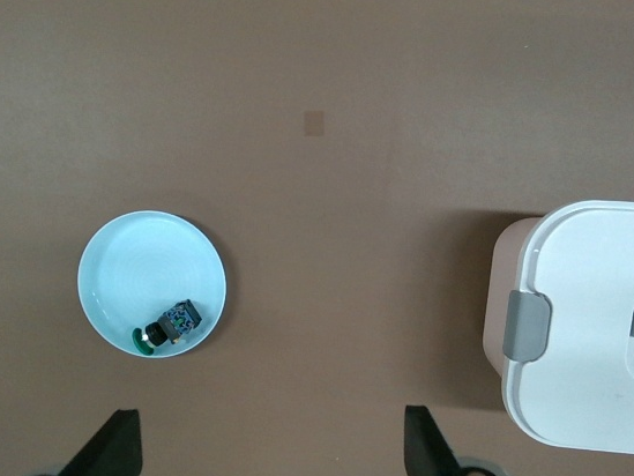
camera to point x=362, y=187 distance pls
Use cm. Somewhere near 55.0 centimetres.
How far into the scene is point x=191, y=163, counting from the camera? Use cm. Estimated at 54.7 centimetres.
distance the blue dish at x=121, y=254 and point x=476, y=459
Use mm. I'd say 531 millimetres.
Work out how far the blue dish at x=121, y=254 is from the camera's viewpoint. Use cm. 55.6 centimetres, roughly.
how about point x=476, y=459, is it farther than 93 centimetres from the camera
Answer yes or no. no
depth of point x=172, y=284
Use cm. Its depth is about 55.9 centimetres.
